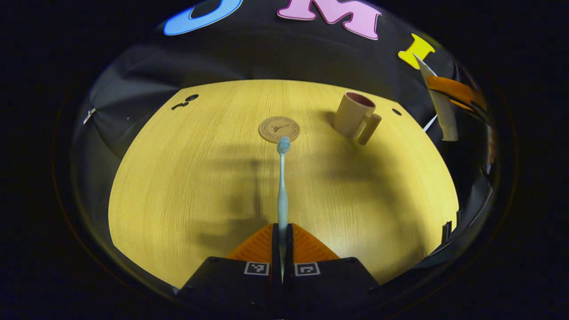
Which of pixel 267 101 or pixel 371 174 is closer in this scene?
pixel 371 174

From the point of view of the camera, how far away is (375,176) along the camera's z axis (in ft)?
0.803

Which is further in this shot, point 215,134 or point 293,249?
point 215,134

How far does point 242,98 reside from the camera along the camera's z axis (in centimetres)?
37.9

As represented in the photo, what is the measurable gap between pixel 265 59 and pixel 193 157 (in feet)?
1.455

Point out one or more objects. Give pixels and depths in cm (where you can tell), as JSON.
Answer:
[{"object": "desktop", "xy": [186, 178], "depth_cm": 21.8}, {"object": "booth wall", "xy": [266, 49]}, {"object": "coaster", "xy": [279, 129], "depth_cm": 30.5}]

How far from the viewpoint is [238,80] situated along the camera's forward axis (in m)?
0.462

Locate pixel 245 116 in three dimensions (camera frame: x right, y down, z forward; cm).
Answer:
(-9.6, -13.5, 32.9)

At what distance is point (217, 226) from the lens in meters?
0.178

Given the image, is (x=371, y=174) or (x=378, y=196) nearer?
(x=378, y=196)

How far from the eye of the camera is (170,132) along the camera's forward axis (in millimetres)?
281

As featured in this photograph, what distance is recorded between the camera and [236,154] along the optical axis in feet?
0.848

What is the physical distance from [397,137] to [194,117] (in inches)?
24.81

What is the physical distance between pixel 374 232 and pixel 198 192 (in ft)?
1.006

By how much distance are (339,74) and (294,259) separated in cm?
63.6

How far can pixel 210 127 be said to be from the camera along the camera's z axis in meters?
0.297

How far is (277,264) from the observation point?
68 mm

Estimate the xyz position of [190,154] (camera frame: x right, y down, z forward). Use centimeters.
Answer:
(-19.1, -2.1, 24.8)
